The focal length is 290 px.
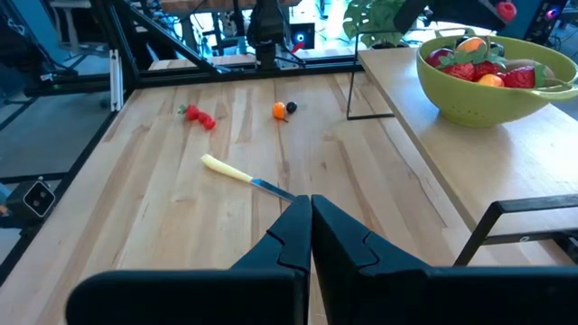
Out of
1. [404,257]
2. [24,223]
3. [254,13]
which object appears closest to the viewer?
[404,257]

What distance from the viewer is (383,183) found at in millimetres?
478

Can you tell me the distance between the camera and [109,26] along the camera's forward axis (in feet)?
2.172

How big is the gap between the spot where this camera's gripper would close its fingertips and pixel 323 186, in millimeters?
374

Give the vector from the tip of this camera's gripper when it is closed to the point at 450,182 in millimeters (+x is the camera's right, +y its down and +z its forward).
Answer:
(146, 2, 171)

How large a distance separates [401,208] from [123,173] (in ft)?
1.553

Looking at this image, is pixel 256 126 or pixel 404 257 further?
pixel 256 126

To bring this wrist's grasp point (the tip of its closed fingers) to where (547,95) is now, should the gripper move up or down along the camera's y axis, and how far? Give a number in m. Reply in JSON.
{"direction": "up", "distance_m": 0.076}

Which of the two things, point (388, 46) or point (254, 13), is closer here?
point (388, 46)

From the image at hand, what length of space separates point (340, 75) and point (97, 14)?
1.931ft

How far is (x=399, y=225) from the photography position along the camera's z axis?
1.364 feet

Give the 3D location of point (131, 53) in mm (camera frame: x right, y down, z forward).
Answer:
(-387, -268, 723)

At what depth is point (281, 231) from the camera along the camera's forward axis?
0.247 feet

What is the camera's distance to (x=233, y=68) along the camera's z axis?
80.6 centimetres

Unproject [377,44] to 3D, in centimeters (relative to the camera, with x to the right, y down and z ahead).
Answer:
(19.8, -25.5, 63.7)

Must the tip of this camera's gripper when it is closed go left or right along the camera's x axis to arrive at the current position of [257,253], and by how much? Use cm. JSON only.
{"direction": "left", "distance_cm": 1.7}

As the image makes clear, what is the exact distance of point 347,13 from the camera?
676mm

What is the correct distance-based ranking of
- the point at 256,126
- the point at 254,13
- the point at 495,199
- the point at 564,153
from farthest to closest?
1. the point at 254,13
2. the point at 256,126
3. the point at 564,153
4. the point at 495,199

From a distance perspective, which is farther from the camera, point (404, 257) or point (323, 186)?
point (323, 186)

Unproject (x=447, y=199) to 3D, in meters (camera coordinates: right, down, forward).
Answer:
(0.245, 0.059, 0.446)

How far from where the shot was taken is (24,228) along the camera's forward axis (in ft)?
1.399

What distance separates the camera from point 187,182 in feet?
1.629

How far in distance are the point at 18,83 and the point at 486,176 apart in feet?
3.528

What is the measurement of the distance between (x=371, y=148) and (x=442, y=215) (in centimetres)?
17.4

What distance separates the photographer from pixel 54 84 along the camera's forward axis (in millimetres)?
753

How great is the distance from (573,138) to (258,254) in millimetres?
417

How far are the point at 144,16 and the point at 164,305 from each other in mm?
791
